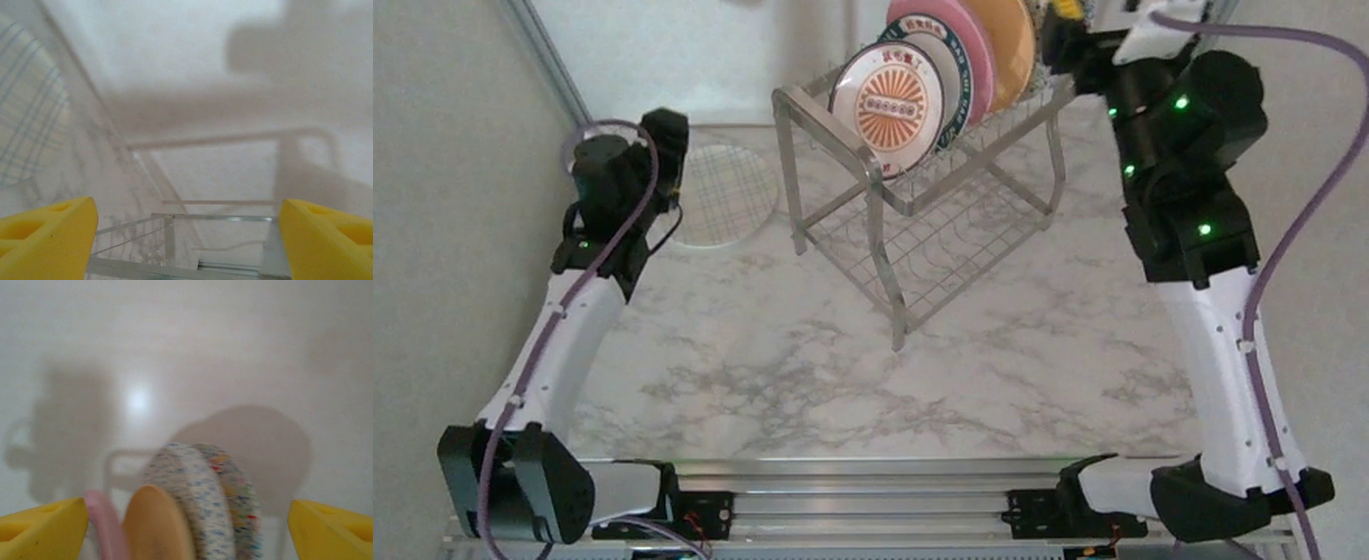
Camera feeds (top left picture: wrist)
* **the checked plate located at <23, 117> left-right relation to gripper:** left
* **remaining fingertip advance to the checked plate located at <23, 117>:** 238 mm
